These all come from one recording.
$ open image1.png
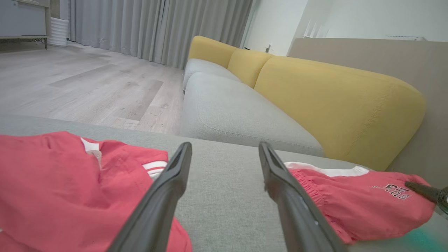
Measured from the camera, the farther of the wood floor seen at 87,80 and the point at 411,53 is the wood floor seen at 87,80.
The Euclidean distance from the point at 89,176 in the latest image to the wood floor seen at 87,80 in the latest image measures 1758 mm.
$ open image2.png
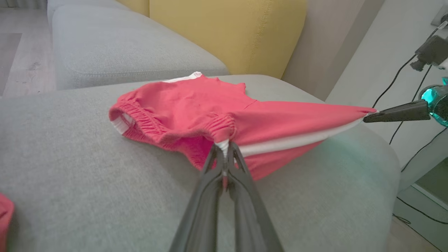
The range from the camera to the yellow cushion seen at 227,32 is 735 mm.
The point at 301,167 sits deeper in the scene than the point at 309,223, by 62 mm.
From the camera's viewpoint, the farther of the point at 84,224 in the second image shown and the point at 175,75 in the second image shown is the point at 175,75 in the second image shown.
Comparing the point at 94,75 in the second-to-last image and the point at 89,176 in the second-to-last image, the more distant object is the point at 94,75 in the second-to-last image.
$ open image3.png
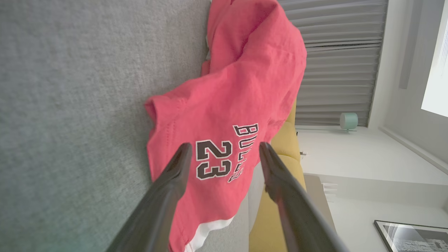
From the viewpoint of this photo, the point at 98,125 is 103 mm away.
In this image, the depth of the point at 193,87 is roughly 143 mm.
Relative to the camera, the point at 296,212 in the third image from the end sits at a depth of 63 mm.
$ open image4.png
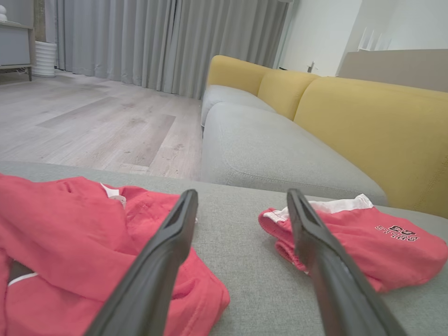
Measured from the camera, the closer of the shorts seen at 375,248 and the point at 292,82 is the shorts seen at 375,248.
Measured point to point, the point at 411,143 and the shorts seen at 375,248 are 652 mm apart.
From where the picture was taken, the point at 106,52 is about 3168 mm away.
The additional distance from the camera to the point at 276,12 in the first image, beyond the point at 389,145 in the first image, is 1417 mm.
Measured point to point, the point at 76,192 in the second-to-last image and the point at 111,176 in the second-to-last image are 22 mm apart.
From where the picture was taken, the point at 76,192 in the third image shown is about 90 mm away.
